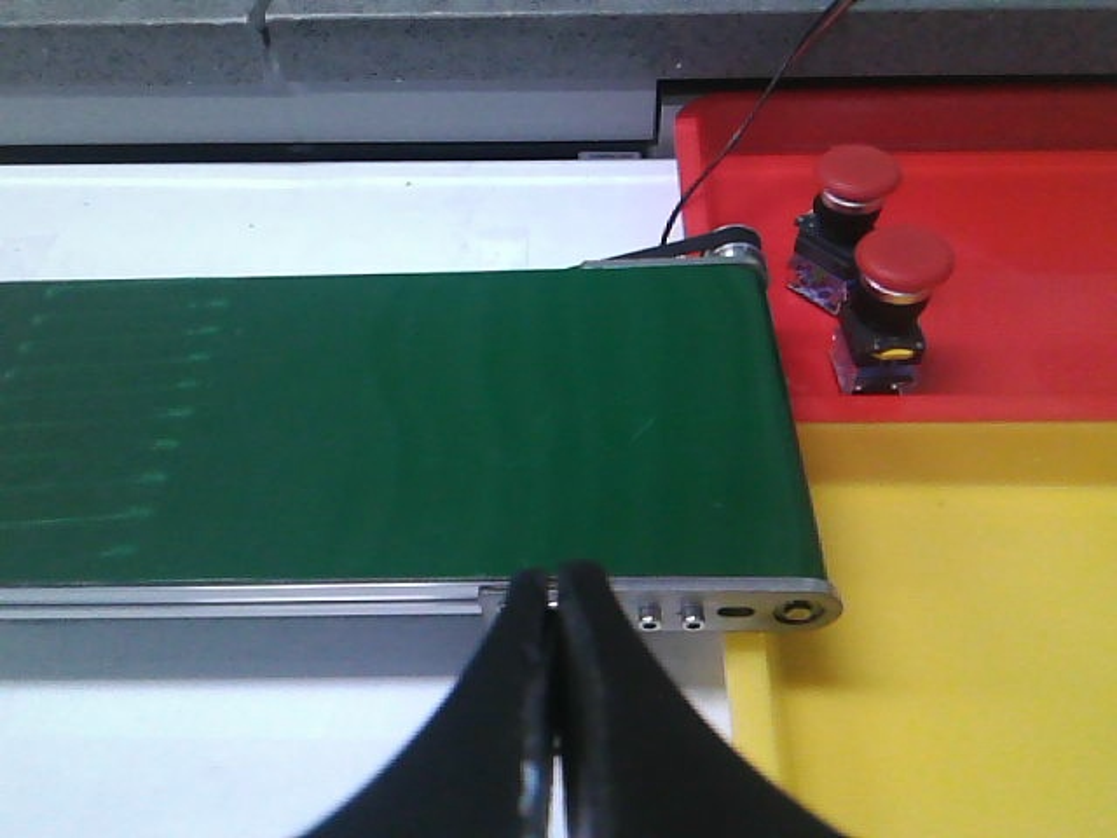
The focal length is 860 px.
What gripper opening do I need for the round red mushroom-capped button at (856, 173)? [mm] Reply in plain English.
The width of the round red mushroom-capped button at (856, 173) is 37 mm.
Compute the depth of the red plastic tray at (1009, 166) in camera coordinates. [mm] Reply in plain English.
The red plastic tray at (1009, 166) is at a depth of 514 mm.
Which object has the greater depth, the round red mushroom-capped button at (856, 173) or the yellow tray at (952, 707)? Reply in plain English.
Given the round red mushroom-capped button at (856, 173) and the yellow tray at (952, 707), the farther one from the lens is the round red mushroom-capped button.
